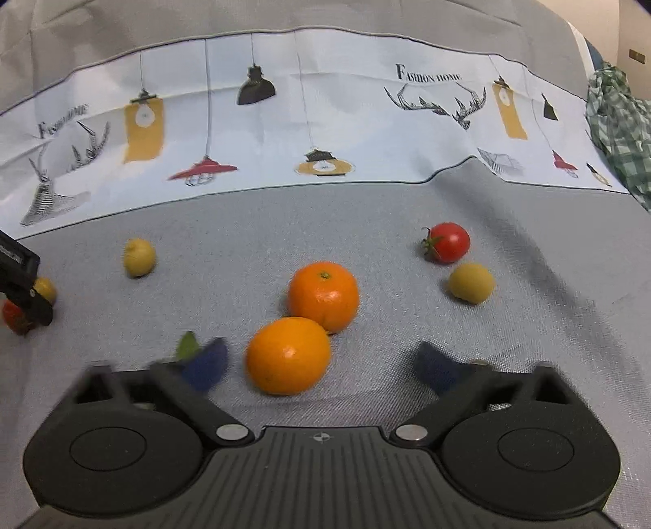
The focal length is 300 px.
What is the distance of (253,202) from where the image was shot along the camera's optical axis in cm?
26.4

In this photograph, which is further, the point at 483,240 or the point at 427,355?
the point at 483,240

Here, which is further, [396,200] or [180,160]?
[180,160]

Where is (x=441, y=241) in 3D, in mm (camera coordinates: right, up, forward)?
(84, 22, 204)

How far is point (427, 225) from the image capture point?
24.3 cm

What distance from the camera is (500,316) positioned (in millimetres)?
169

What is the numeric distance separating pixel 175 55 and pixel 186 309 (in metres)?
0.39

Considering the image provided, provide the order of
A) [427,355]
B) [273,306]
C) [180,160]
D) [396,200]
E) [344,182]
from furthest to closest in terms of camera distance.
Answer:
[180,160], [344,182], [396,200], [273,306], [427,355]

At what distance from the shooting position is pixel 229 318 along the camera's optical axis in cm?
16.8

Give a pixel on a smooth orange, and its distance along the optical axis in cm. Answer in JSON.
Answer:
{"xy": [289, 356], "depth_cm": 12.2}

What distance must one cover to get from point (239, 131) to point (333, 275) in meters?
0.31

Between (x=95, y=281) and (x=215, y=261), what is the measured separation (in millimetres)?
101

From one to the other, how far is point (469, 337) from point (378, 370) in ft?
0.20

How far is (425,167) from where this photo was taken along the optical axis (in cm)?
31.8

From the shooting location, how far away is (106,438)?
4.5 cm

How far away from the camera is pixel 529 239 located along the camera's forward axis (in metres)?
0.21

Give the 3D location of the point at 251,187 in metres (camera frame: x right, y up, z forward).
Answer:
(-0.071, 0.083, 0.286)

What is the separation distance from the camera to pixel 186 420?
6.2cm
